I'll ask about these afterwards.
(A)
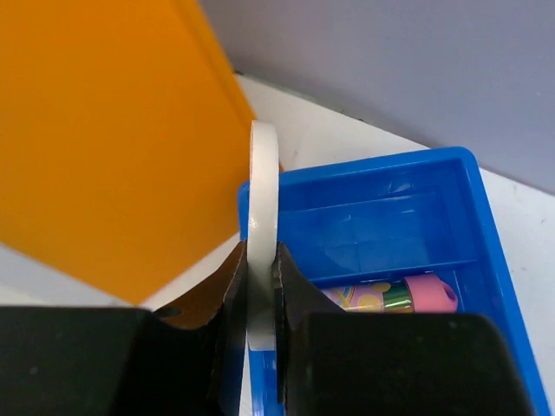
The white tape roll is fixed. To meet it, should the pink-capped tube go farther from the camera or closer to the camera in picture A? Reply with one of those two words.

closer

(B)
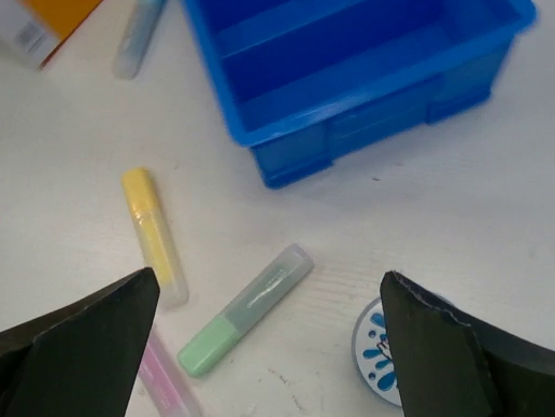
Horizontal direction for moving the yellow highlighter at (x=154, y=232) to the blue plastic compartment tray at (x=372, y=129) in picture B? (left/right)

right

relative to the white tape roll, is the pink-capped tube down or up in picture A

down

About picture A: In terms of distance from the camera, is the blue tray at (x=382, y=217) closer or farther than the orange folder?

farther

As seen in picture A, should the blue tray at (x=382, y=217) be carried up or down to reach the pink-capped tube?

down

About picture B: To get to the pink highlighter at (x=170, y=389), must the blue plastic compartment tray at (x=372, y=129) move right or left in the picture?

left

